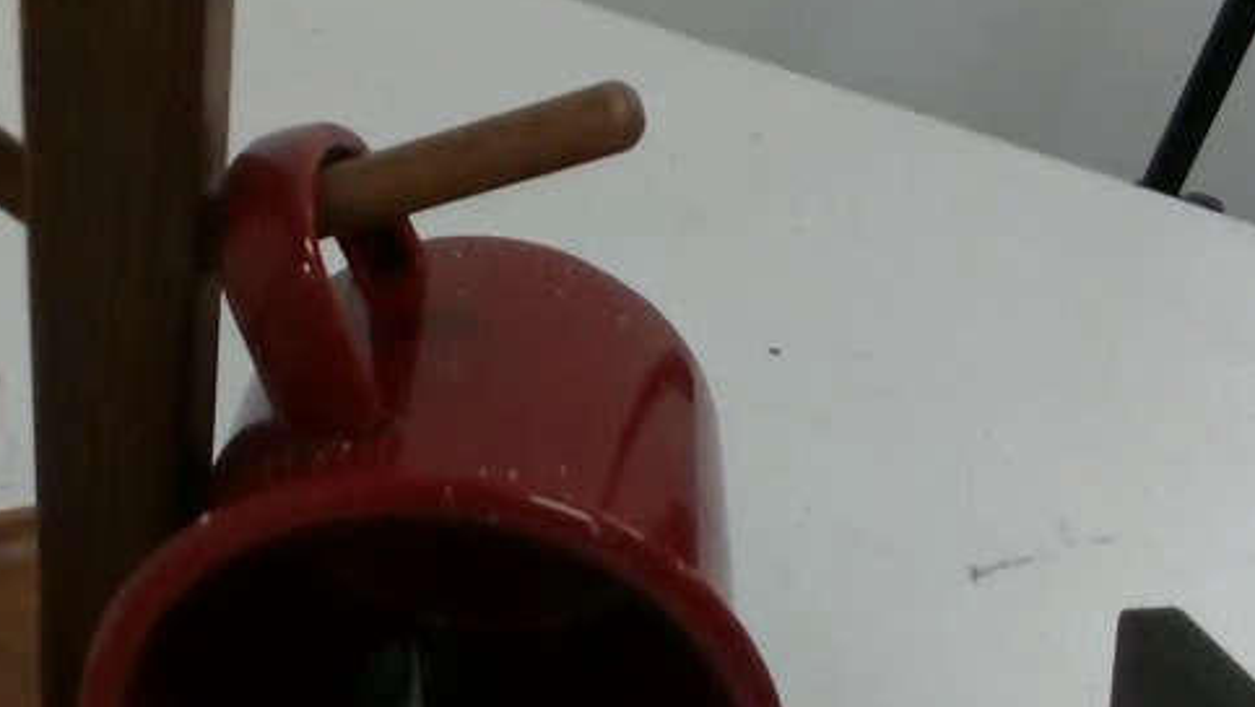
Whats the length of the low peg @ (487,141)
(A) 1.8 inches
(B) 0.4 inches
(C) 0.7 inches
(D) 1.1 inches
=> (A) 1.8 inches
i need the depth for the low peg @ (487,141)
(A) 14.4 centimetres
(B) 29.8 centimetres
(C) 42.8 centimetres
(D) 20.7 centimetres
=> (D) 20.7 centimetres
